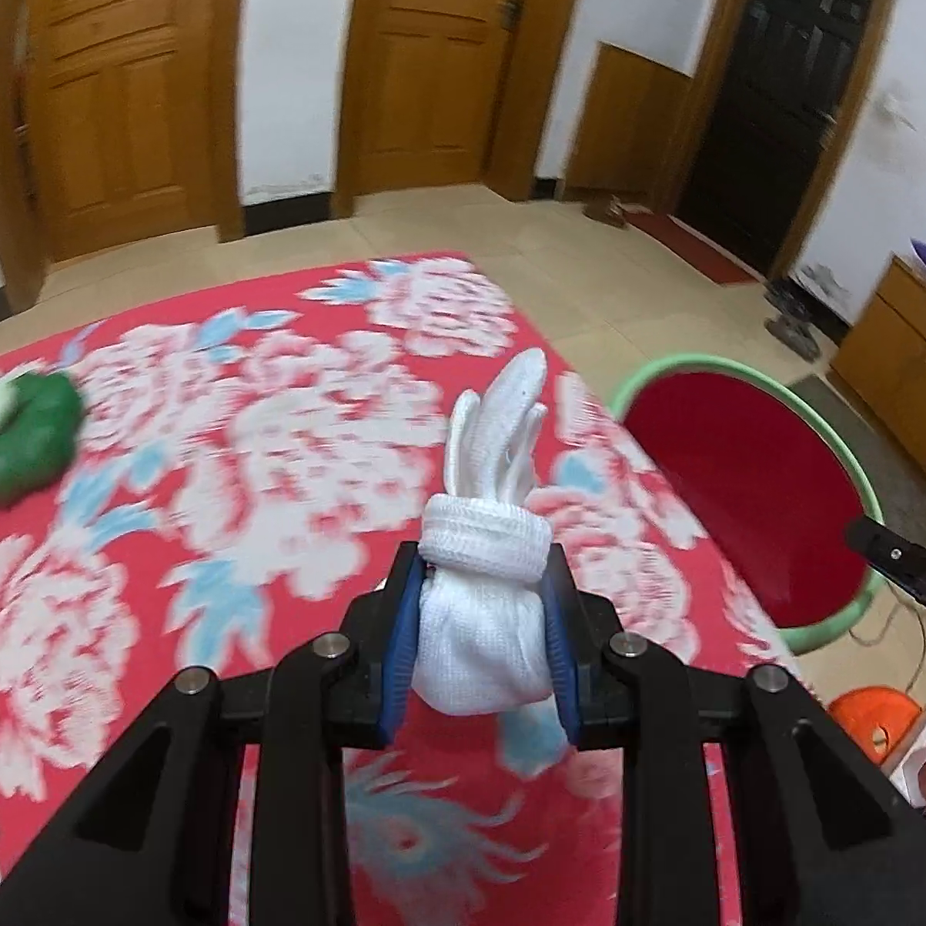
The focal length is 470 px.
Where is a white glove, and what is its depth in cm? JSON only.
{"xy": [482, 660], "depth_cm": 9.7}
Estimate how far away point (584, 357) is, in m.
1.28
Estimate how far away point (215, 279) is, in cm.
127.8
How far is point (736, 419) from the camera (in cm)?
38.6
